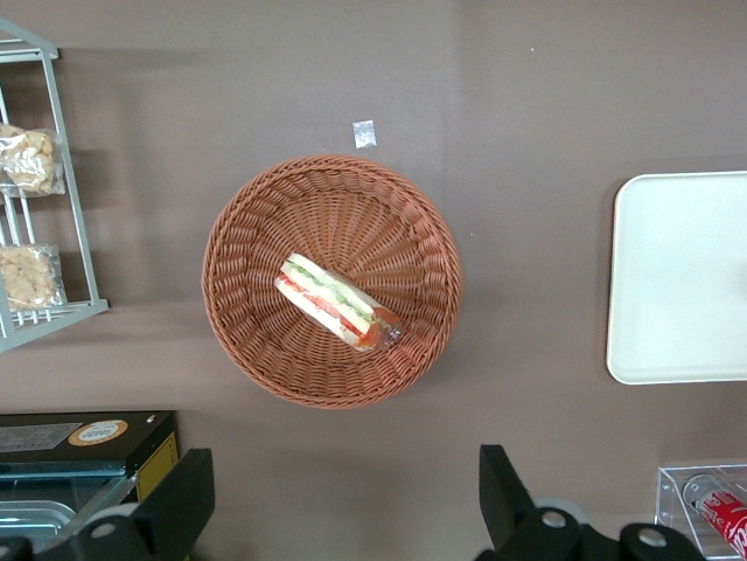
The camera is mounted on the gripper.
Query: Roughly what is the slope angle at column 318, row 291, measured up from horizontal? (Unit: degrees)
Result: 45
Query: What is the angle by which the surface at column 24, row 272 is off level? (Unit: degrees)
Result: 11
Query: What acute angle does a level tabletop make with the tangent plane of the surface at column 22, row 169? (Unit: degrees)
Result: 12
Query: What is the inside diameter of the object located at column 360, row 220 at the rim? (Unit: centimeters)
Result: 27.3
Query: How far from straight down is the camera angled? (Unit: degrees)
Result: 9
